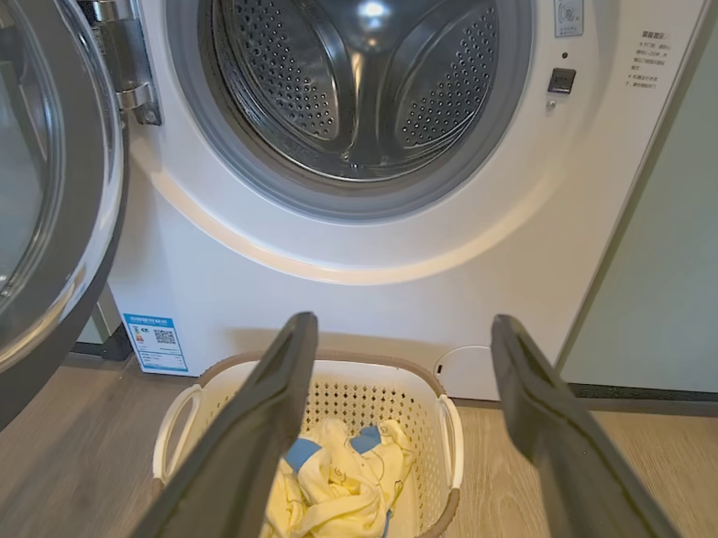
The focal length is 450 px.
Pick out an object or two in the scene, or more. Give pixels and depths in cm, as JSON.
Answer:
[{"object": "cream basket", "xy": [441, 455], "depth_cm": 48.2}, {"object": "washing machine", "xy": [404, 252], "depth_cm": 53.8}]

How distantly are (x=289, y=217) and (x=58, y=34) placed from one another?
0.28 meters

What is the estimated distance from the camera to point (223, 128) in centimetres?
47.6

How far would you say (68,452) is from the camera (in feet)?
2.07

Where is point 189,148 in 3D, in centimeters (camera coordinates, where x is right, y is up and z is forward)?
(-17.7, 12.7, 49.1)

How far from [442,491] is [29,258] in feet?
1.35

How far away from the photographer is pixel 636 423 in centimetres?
67.3

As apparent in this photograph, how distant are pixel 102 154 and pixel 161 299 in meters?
0.32

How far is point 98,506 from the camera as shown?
572 mm

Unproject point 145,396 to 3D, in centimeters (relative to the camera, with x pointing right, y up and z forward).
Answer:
(-31.7, -19.1, 70.6)

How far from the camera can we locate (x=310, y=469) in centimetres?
46.0

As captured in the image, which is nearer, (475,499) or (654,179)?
(654,179)

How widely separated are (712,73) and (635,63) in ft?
0.24

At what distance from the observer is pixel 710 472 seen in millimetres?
605

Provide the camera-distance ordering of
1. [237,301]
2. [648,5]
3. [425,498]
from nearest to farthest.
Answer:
[648,5]
[425,498]
[237,301]

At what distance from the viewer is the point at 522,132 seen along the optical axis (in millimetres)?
442

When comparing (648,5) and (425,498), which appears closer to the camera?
(648,5)

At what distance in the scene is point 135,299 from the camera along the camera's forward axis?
0.61 m
